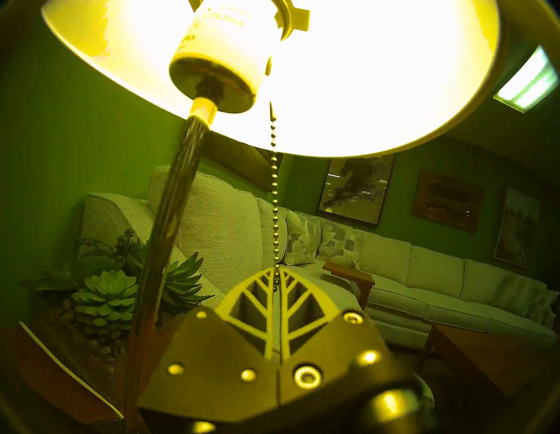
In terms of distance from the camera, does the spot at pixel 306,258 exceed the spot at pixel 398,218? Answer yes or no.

no

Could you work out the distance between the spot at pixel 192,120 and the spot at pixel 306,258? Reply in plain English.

Just about 1.84 metres.

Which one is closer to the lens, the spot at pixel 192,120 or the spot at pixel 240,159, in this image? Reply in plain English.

Should be the spot at pixel 192,120.

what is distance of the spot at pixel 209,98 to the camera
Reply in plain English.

Its depth is about 0.10 metres.

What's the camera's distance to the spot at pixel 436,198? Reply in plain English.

Estimated at 2.42 metres.

